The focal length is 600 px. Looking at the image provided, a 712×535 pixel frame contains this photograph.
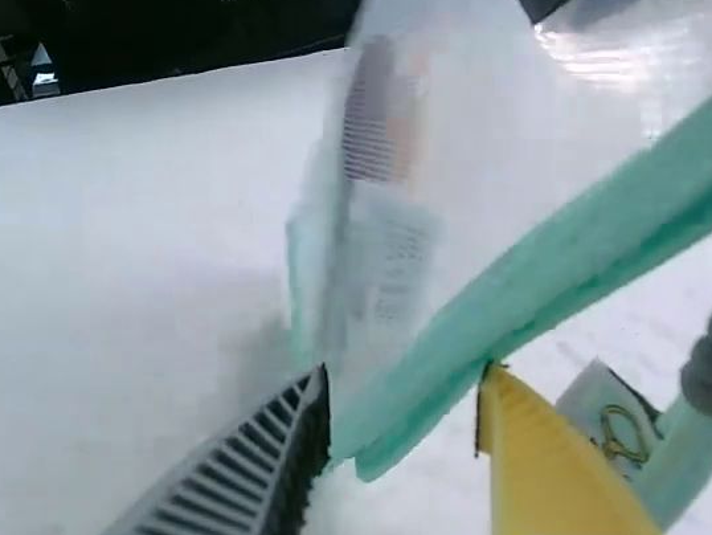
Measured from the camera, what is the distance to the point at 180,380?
11.58 inches

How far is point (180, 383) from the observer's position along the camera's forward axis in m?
0.293

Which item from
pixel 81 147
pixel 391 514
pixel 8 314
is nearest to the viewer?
pixel 391 514

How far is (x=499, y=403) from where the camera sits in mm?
116

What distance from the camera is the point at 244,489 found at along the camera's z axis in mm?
92

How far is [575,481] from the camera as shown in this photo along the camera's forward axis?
93 mm

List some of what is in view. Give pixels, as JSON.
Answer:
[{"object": "clear pouch", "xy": [498, 147]}]

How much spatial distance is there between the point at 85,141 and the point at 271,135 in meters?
0.139

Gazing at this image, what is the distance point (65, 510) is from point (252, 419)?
0.189 meters

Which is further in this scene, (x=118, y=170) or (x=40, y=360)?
(x=118, y=170)

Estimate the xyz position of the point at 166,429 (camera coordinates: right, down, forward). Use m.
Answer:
(-0.087, 0.074, 0.275)

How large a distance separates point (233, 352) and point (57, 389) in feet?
0.280

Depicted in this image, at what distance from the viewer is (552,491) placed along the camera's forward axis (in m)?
0.090

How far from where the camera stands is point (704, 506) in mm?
234

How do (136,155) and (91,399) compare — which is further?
(136,155)

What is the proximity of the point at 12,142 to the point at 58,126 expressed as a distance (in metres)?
0.034

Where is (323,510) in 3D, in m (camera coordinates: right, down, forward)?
(-0.013, 0.098, 0.243)

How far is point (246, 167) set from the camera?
0.416 m
